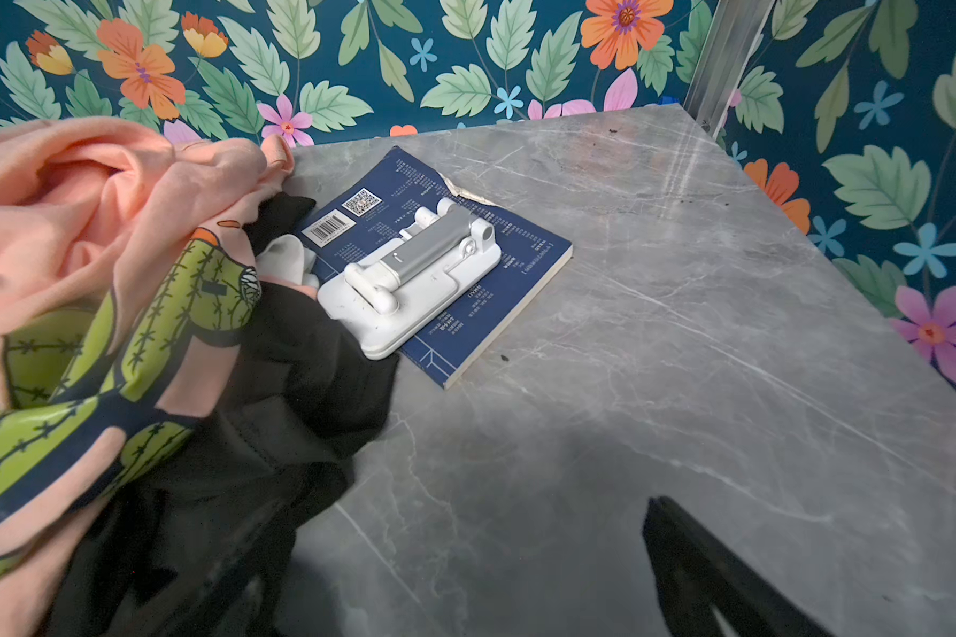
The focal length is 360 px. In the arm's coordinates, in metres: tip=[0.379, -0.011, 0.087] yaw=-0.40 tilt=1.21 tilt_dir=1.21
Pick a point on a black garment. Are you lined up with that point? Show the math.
Black garment: pixel (209, 504)
Spot straight below the gripper: (479, 568)
Error right in the image ~ -0.109 m
Error up in the image ~ 0.018 m
Image right, in the arm's axes = (cos(yaw), sin(yaw)) = (cos(-0.40), sin(-0.40)) = (0.921, -0.389)
Image up, in the arm's axes = (-sin(yaw), cos(yaw)) = (0.389, 0.921)
Move = error right * image right + error up * image up = -0.109 * (0.921, -0.389) + 0.018 * (0.389, 0.921) = (-0.093, 0.059) m
Goal = tip + move = (0.379, -0.011) + (-0.093, 0.059) = (0.286, 0.048) m
Distance to move = sqrt((-0.093)**2 + 0.059**2) = 0.110 m
Lined up (within 0.02 m)? 0.110 >= 0.02, so no
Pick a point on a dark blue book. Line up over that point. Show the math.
Dark blue book: pixel (365, 217)
Spot straight below the gripper: (479, 568)
Error right in the image ~ -0.082 m
Error up in the image ~ 0.219 m
Image right, in the arm's axes = (cos(yaw), sin(yaw)) = (cos(-0.40), sin(-0.40)) = (0.921, -0.389)
Image up, in the arm's axes = (-sin(yaw), cos(yaw)) = (0.389, 0.921)
Move = error right * image right + error up * image up = -0.082 * (0.921, -0.389) + 0.219 * (0.389, 0.921) = (0.010, 0.234) m
Goal = tip + move = (0.379, -0.011) + (0.010, 0.234) = (0.389, 0.223) m
Distance to move = sqrt(0.010**2 + 0.234**2) = 0.234 m
Lined up before moving (within 0.02 m)? 0.234 >= 0.02, so no
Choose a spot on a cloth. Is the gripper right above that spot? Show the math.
Cloth: pixel (84, 350)
Spot straight below the gripper: (479, 568)
Error right in the image ~ -0.130 m
Error up in the image ~ 0.049 m
Image right, in the arm's axes = (cos(yaw), sin(yaw)) = (cos(-0.40), sin(-0.40)) = (0.921, -0.389)
Image up, in the arm's axes = (-sin(yaw), cos(yaw)) = (0.389, 0.921)
Move = error right * image right + error up * image up = -0.130 * (0.921, -0.389) + 0.049 * (0.389, 0.921) = (-0.101, 0.096) m
Goal = tip + move = (0.379, -0.011) + (-0.101, 0.096) = (0.278, 0.085) m
Distance to move = sqrt((-0.101)**2 + 0.096**2) = 0.139 m
Lined up (within 0.02 m)? 0.139 >= 0.02, so no
